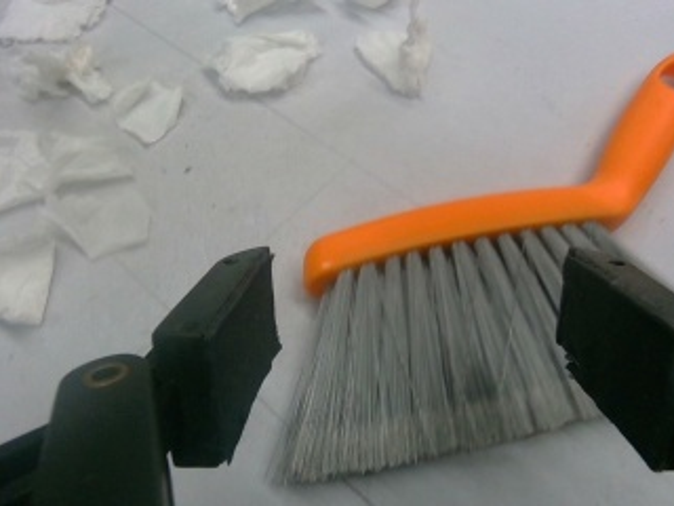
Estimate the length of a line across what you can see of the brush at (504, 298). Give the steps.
Actual span ~ 7.7 cm
Edge pixels: (455, 203), (569, 422)
Span in pixels = sqrt((569 - 455)**2 + (422 - 203)**2) = 247 px
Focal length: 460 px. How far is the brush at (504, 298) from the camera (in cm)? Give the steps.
Depth = focal length * actual span / span in pixels = 460 * 7.7 / 247 = 14.3 cm
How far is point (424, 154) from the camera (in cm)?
19.5
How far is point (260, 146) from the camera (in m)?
0.197
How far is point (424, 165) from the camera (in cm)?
19.3
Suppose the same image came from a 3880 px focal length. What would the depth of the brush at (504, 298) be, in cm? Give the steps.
Depth = focal length * actual span / span in pixels = 3880 * 7.7 / 247 = 121.0 cm
